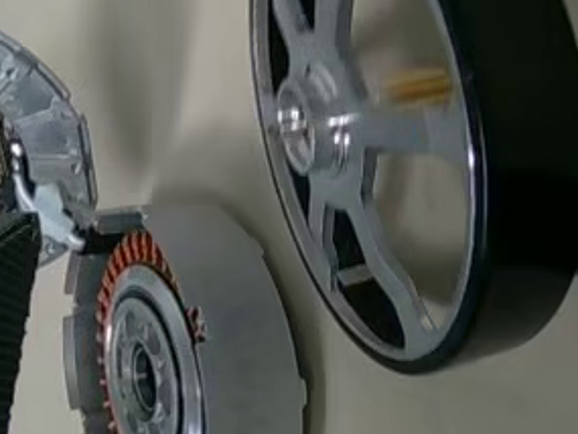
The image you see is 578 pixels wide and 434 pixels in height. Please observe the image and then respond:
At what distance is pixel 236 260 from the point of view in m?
0.18

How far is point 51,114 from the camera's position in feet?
0.66

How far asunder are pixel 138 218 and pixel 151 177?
0.176 feet

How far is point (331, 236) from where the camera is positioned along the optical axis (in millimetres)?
120

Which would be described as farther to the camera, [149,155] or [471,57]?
[149,155]

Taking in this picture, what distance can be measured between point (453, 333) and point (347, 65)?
0.04 m

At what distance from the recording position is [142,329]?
0.21 meters

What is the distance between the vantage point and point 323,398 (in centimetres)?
18.5

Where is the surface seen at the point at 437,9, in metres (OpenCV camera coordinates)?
(0.015, -0.022, 0.084)

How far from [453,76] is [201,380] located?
4.23 inches

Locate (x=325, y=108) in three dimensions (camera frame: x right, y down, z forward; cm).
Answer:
(0.5, -1.5, 11.3)

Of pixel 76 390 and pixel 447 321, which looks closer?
pixel 447 321

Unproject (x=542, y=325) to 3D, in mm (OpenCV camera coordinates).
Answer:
(27, 12, 92)

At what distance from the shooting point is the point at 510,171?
3.39 inches

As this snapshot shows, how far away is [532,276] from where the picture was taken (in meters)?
0.09

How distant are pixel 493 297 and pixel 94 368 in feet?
0.58

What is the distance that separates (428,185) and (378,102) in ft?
0.15

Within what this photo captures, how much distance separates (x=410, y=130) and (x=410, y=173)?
0.06 m

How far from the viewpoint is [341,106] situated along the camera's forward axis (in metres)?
0.11

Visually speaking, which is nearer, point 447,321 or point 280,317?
point 447,321

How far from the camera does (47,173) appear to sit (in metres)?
0.21
